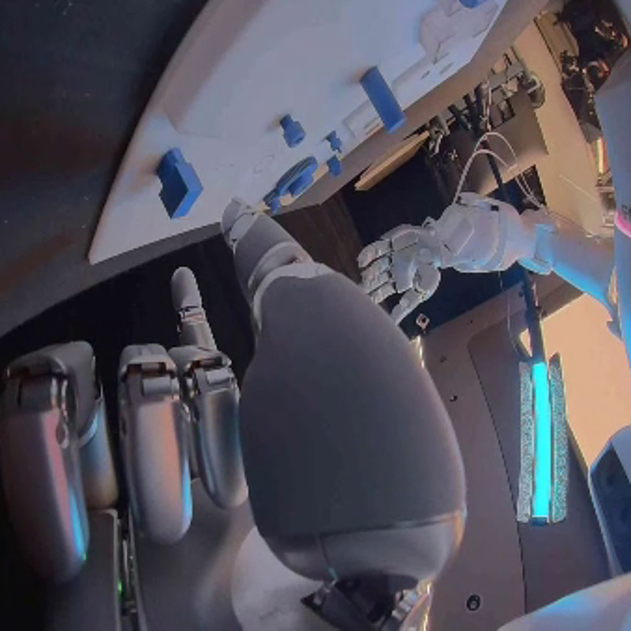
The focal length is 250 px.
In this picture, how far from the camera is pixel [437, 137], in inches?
49.6 in.
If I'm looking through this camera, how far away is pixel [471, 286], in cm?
289.4 cm.
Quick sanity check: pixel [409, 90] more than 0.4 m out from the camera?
Nope.
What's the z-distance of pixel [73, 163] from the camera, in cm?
6.4 cm.
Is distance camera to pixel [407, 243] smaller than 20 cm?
Nope.
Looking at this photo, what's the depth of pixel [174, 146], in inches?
4.1 in.
